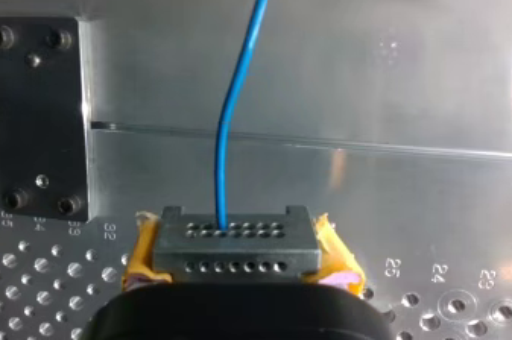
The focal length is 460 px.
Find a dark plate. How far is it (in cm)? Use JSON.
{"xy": [40, 116], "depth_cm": 22.5}
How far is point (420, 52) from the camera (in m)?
0.19
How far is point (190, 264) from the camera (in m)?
0.11
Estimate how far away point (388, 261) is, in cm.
21.0
